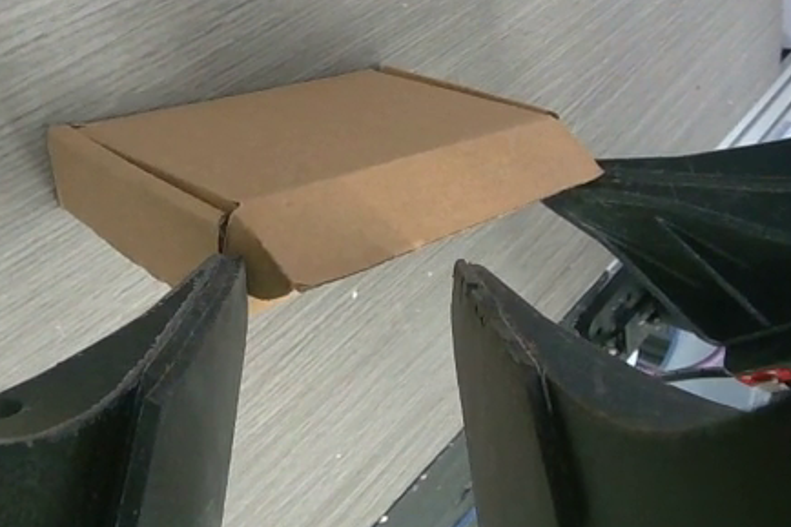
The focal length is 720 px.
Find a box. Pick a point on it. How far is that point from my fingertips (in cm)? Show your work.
Where the fingertips would meet: pixel (348, 270), depth ≈ 14.9 cm
Box: pixel (316, 179), depth ≈ 16.7 cm
Forward = object depth − fingertip depth = 16.7 − 14.9 = 1.8 cm
Right of the fingertips ≈ -0.8 cm
Down from the fingertips ≈ -1.9 cm
Straight-line distance = √(forward² + right² + down²) = √(1.8² + (-0.8)² + (-1.9)²) = 2.7 cm
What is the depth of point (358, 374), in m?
0.321
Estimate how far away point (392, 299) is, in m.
0.327
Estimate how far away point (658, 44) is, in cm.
45.7
